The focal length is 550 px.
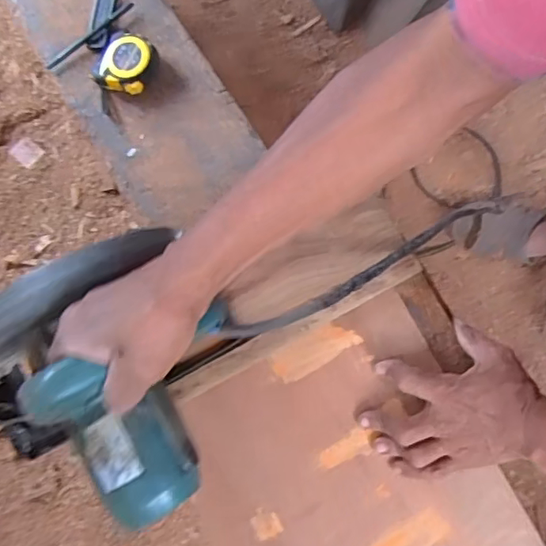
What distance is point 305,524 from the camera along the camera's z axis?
561 mm

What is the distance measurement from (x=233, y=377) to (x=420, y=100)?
1.094 feet

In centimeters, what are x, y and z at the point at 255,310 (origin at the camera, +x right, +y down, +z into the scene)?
(-1.7, 3.5, 55.8)

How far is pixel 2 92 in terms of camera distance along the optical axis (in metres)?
1.053

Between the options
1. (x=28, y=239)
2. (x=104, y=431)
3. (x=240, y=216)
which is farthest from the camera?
(x=28, y=239)

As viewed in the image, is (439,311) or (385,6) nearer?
(439,311)

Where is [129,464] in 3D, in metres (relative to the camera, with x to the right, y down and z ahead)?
(-0.113, 0.147, 0.450)

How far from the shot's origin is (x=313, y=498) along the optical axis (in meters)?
0.563

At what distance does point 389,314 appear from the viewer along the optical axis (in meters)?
0.574

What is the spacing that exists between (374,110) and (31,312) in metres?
0.282

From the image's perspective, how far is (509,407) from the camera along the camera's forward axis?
502mm

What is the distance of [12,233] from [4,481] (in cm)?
39.4

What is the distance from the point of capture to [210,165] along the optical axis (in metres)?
0.649

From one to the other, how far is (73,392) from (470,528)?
0.397 meters

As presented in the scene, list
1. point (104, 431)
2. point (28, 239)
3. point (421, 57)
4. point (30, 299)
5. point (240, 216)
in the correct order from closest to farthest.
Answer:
point (421, 57)
point (240, 216)
point (30, 299)
point (104, 431)
point (28, 239)

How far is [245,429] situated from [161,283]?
0.250 m

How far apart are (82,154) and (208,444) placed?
24.72 inches

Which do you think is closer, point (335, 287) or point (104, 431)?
point (104, 431)

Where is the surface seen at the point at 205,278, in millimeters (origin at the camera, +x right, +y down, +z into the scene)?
(-46, 2, 373)

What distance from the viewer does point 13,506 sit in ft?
2.778

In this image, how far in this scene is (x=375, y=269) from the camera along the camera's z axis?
53.6 centimetres

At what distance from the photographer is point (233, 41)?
4.261 feet

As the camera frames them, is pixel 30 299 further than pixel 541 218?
No
